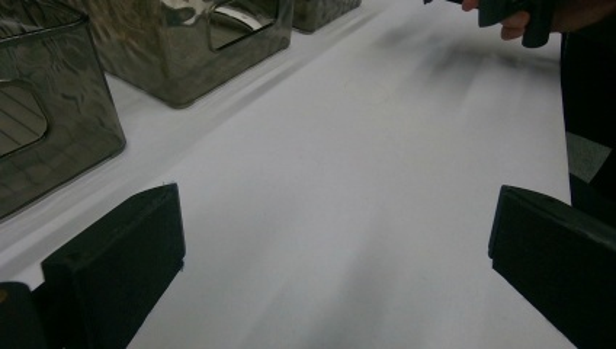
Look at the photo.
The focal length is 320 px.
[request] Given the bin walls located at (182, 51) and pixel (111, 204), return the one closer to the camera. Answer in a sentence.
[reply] Pixel (111, 204) sits closer.
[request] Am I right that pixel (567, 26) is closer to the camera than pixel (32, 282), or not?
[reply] No
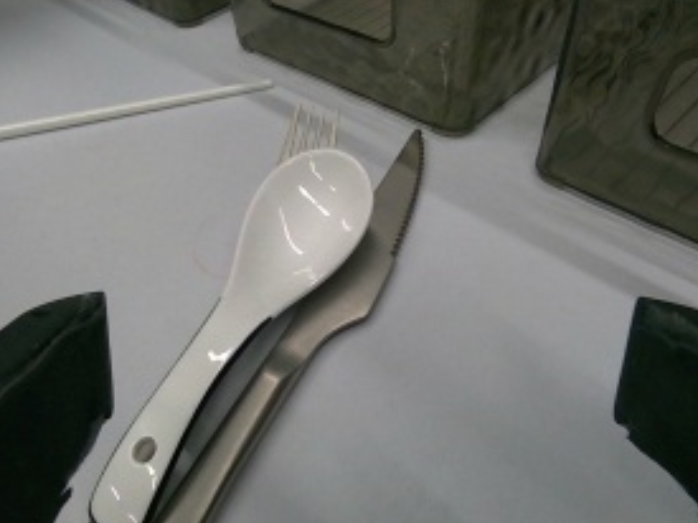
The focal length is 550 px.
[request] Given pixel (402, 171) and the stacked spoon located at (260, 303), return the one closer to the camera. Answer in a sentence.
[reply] The stacked spoon located at (260, 303) sits closer.
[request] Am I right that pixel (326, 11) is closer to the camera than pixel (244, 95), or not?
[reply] No
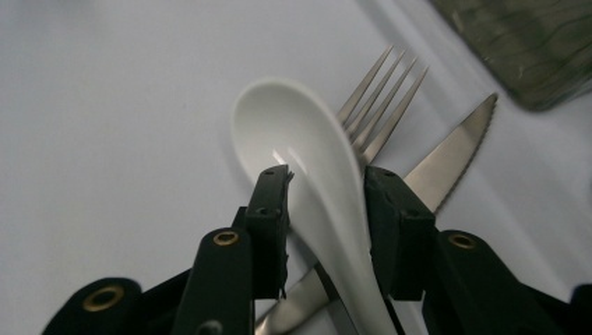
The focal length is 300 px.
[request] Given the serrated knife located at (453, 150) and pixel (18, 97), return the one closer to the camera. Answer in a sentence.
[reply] The serrated knife located at (453, 150) sits closer.
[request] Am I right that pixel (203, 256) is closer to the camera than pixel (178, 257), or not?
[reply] Yes
